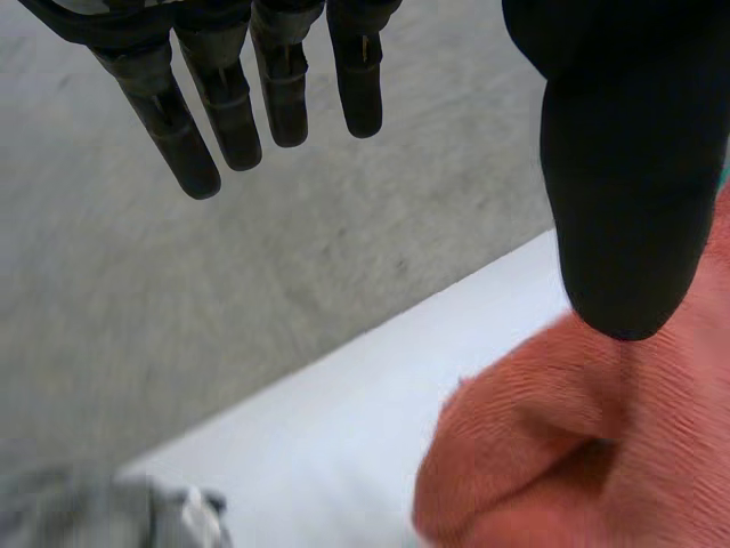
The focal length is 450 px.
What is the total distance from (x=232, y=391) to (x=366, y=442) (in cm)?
31.6

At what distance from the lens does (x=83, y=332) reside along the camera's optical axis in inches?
22.97

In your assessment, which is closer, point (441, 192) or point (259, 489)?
point (259, 489)

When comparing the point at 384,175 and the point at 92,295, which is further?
the point at 384,175

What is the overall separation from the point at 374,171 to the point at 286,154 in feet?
0.490

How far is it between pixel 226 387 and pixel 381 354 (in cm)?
23.8

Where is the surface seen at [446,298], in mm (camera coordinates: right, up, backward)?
(134, -35, -750)

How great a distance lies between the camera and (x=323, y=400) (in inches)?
21.79

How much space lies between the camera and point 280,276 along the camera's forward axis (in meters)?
0.688

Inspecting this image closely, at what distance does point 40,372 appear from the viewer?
1.857ft

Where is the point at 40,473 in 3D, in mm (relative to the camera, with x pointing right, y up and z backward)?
(-242, -145, -329)

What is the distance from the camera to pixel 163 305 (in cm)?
62.2

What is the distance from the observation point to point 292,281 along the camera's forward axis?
697 millimetres

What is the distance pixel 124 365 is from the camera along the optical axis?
60.5 centimetres

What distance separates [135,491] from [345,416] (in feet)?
0.721

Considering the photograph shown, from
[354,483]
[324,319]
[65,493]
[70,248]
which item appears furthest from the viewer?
[324,319]

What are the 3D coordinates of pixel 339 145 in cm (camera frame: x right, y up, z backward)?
(-4.3, 21.3, -72.0)

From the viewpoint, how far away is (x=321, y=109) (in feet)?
2.315

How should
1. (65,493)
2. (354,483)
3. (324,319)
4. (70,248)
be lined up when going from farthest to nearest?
(324,319) → (70,248) → (354,483) → (65,493)

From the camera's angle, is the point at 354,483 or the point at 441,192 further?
the point at 441,192

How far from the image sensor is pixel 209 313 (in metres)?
0.647

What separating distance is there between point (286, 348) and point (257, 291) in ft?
0.330

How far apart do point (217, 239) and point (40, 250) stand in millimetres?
216
